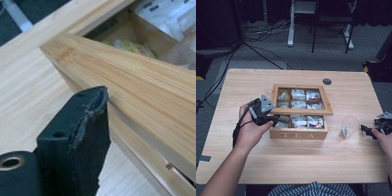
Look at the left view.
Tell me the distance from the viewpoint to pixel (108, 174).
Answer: About 25.2 cm.
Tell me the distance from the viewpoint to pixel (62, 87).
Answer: About 34.4 cm.
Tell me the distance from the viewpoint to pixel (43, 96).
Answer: About 34.8 cm.
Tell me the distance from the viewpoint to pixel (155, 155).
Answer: About 16.2 cm.
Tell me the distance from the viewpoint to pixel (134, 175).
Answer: About 24.1 cm.
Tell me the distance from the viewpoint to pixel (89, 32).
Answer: About 25.7 cm.
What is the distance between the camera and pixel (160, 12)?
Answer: Estimated at 25.9 cm.
